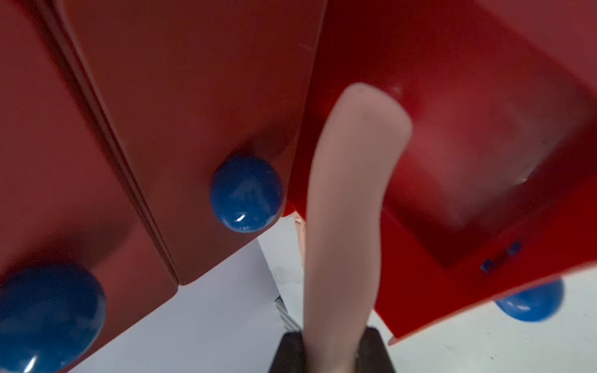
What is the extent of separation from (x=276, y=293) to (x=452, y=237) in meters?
0.612

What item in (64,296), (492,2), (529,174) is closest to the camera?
(492,2)

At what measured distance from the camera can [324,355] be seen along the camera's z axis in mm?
89

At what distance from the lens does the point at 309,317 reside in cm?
9.0

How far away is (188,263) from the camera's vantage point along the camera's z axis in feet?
0.612

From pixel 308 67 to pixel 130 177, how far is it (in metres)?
0.072

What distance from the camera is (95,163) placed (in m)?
0.095

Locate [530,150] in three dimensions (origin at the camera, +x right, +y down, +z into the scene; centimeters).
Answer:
(11.1, -1.6, 14.6)

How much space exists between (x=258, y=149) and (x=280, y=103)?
0.024m

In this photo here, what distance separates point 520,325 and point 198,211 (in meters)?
0.205

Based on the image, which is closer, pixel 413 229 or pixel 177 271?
pixel 177 271

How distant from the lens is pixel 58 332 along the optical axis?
10.6cm

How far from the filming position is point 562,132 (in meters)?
0.131

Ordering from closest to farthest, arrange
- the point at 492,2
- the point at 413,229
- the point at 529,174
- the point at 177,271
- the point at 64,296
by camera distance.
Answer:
1. the point at 492,2
2. the point at 64,296
3. the point at 529,174
4. the point at 177,271
5. the point at 413,229

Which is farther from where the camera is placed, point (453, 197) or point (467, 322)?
point (467, 322)

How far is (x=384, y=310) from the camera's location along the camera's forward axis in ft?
0.714

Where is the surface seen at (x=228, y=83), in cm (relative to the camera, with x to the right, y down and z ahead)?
(-2.2, -3.1, 10.6)

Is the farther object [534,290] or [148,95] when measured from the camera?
[534,290]

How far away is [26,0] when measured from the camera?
0.061 metres

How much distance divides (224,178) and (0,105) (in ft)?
0.240

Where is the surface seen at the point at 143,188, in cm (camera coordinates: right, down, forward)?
(-5.3, 0.0, 12.0)

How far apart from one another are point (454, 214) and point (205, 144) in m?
0.160

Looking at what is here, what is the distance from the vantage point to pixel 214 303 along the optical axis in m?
0.698
